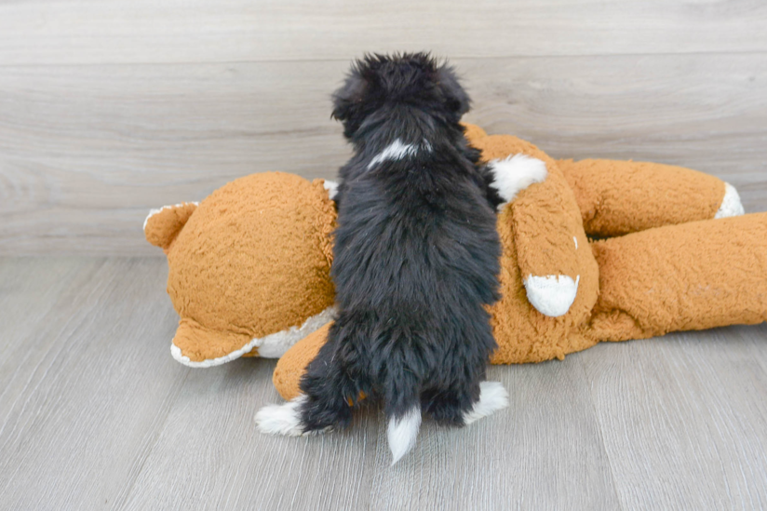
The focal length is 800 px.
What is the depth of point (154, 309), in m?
0.808
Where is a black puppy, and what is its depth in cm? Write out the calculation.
Location: (410, 257)
Endpoints: (393, 461), (429, 56)
Span in the image = √((429 - 393)² + (461 - 56)²) = 407 px
Actual span ≈ 30.7 cm
Distance = focal length · actual span / span in the image = 800 · 30.7 / 407 = 60.3 cm
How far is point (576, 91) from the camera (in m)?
0.786
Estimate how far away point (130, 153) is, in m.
0.839
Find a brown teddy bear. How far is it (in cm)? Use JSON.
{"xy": [541, 276], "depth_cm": 64.8}
